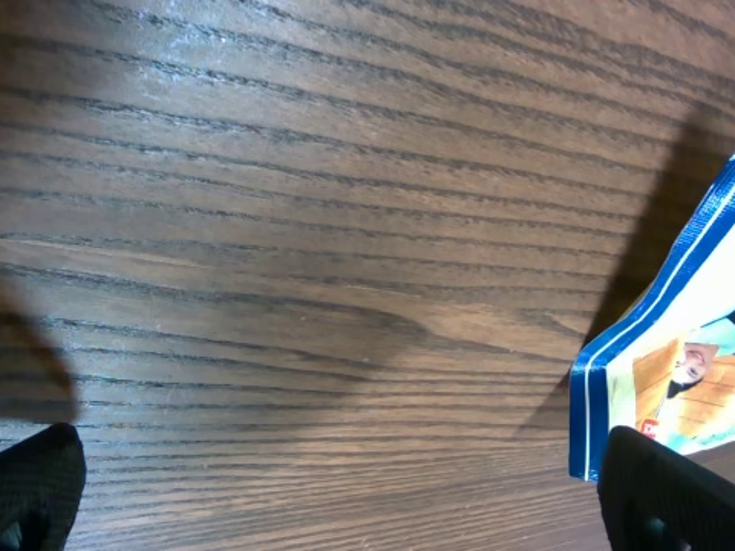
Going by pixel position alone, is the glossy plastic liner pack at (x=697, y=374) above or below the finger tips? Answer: above
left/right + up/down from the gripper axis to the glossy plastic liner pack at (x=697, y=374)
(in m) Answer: right by 0.131 meters, down by 0.037 meters
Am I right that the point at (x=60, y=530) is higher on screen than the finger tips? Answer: no
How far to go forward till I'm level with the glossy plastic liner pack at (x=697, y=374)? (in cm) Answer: 7.3 centimeters
